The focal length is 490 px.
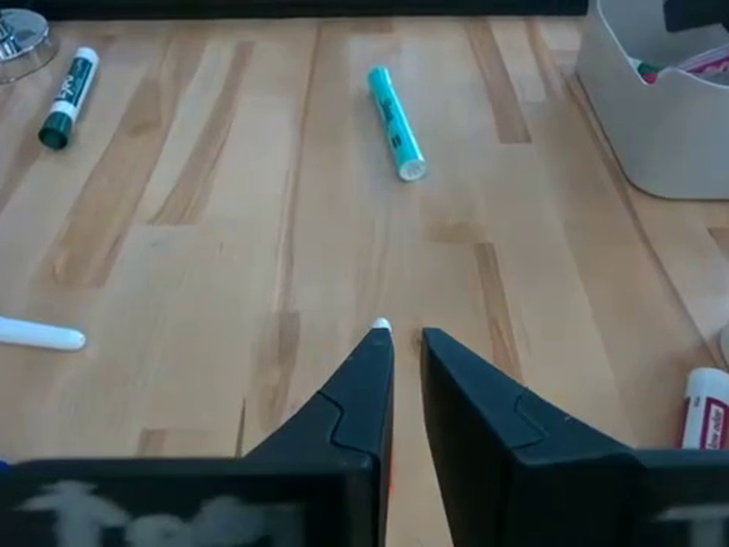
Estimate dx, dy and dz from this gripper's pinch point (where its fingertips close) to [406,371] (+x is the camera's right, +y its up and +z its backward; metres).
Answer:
(0.009, -0.029, -0.131)

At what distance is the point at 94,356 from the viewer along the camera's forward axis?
0.25 metres

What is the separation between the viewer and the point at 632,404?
0.749ft

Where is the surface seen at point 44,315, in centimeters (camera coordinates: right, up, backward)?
(-17.0, -2.2, -26.3)

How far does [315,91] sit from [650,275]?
0.908 ft

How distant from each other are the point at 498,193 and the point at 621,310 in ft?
0.34

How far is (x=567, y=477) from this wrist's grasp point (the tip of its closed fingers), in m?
0.06

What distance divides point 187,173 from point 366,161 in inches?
4.77

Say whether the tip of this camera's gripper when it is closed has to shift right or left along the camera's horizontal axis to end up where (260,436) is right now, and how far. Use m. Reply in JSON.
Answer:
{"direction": "left", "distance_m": 0.057}

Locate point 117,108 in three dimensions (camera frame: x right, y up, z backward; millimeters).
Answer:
(-192, 129, -385)

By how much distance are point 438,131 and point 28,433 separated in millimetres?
304

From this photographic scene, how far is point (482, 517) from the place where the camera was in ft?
0.23

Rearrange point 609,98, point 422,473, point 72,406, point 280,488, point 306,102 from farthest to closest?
point 306,102
point 609,98
point 72,406
point 422,473
point 280,488

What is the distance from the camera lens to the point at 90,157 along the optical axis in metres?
0.35

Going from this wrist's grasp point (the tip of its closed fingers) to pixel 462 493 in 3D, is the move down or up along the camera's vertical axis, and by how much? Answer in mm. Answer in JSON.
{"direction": "down", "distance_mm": 17}

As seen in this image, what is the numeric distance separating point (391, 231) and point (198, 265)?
0.11 metres

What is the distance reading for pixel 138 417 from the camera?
8.93 inches

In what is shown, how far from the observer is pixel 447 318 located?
10.20 inches

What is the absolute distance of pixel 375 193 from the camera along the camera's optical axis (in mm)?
320

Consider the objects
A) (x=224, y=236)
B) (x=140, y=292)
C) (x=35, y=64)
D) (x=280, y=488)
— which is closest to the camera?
(x=280, y=488)

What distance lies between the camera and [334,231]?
299mm

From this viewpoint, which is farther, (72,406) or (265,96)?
(265,96)

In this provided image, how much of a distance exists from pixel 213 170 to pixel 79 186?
88 millimetres

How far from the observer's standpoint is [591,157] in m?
0.34

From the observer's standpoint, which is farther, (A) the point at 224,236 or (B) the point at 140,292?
(A) the point at 224,236

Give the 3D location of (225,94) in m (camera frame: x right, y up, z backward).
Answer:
(-0.111, 0.143, -0.395)

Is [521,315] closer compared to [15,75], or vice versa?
[521,315]
